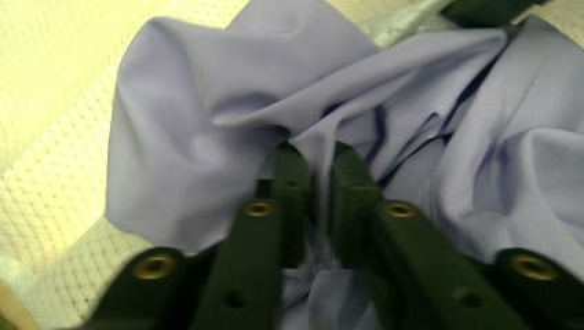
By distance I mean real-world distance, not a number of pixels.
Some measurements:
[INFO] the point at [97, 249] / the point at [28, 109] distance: 10.9 cm
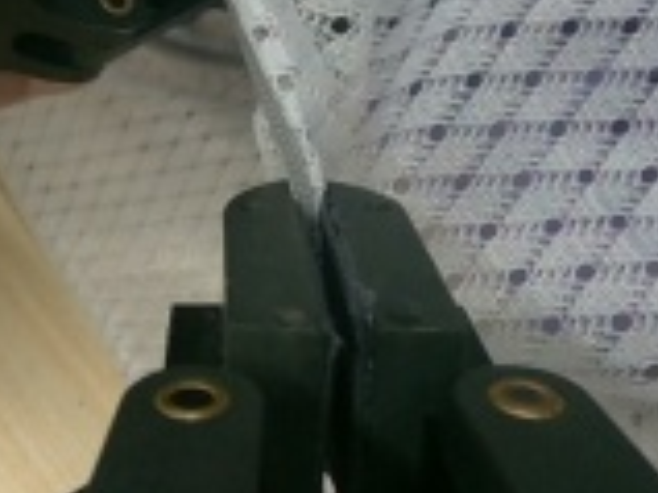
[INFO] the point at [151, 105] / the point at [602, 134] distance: 10.5 cm
